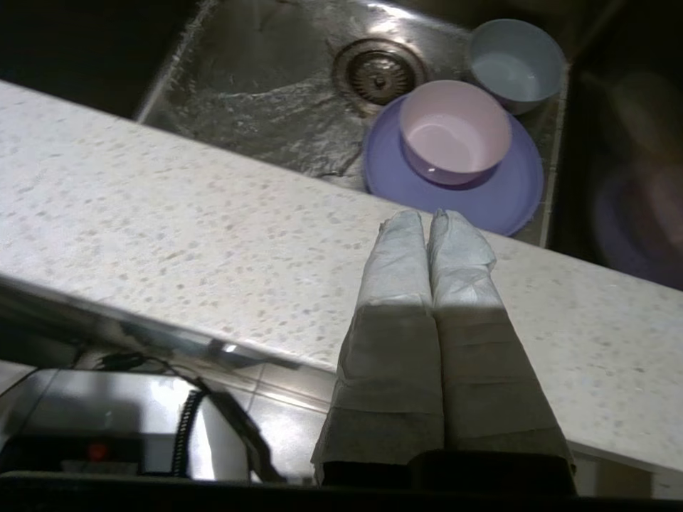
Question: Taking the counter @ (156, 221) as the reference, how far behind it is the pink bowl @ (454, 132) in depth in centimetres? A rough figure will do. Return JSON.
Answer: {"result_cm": 27}

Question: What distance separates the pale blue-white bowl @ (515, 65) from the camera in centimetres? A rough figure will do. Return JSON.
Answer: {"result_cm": 57}

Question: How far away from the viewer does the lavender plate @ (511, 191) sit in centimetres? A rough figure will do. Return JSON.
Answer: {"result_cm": 49}

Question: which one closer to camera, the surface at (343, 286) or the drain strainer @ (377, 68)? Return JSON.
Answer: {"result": "surface at (343, 286)"}

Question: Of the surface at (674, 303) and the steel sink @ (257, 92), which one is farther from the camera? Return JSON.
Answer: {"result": "steel sink @ (257, 92)"}

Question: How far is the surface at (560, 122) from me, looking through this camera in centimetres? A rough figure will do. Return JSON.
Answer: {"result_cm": 55}

